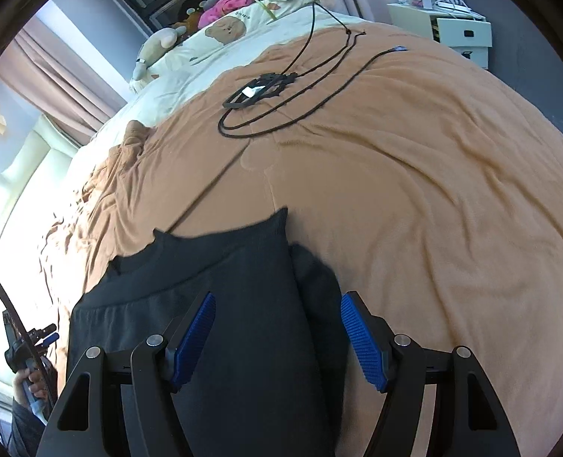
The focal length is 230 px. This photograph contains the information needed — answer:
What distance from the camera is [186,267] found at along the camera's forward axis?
236 mm

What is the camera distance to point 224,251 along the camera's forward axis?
0.743 ft

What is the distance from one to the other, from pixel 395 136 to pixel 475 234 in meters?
0.13

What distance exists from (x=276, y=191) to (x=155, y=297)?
0.18 m

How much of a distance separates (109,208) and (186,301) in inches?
17.50

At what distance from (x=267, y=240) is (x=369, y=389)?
0.498ft

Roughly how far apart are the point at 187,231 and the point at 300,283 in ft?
0.57

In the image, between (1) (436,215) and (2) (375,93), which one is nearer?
(1) (436,215)

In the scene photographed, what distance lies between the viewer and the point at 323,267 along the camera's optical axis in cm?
18.1

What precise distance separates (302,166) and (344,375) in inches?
8.27

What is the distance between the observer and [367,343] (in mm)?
76

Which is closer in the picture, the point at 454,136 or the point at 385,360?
the point at 385,360

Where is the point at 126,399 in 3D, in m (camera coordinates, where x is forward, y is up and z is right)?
(0.157, -0.184, -0.169)

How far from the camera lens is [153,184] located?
0.40 meters

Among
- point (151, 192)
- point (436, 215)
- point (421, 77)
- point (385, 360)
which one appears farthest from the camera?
point (151, 192)

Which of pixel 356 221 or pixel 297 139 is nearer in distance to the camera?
pixel 356 221

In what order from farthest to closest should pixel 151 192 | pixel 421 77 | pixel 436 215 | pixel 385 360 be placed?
1. pixel 151 192
2. pixel 421 77
3. pixel 436 215
4. pixel 385 360

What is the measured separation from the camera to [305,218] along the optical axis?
0.22 meters

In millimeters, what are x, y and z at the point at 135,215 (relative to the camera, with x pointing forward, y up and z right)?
(379, 27, -277)

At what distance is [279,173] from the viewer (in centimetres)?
26.5

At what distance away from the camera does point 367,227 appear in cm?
18.2

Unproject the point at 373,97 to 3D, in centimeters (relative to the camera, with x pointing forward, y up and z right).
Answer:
(25.7, 17.6, 12.2)

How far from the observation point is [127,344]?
0.673 feet
